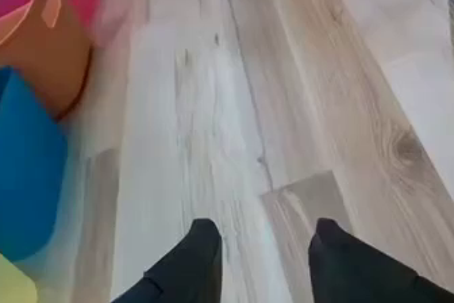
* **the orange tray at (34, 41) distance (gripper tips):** 0.28 m
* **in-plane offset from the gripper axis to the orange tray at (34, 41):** left 0.15 m, up 0.03 m
